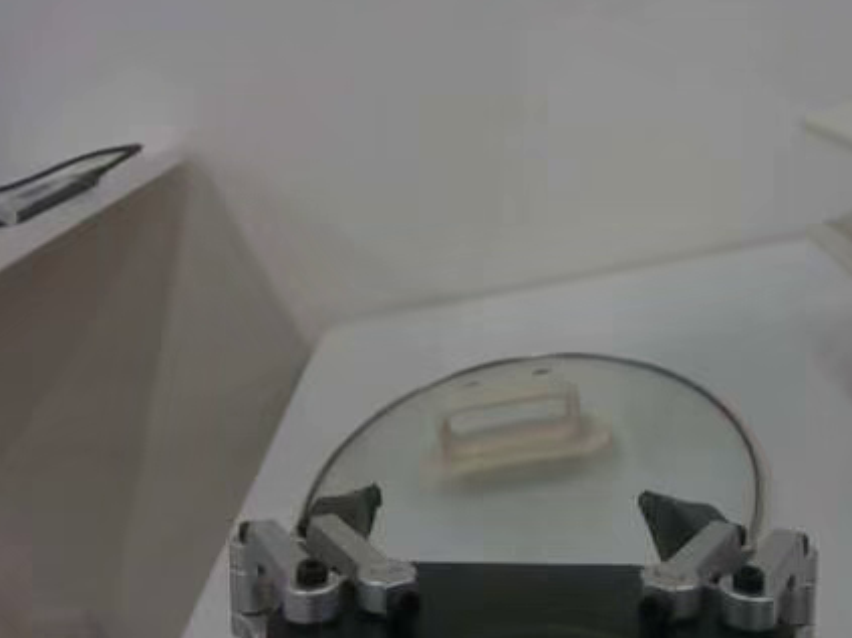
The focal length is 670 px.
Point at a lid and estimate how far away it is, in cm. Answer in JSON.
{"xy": [512, 457], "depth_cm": 38.2}
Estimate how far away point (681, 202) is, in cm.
61.7
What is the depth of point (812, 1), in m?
0.536
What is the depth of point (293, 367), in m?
0.695
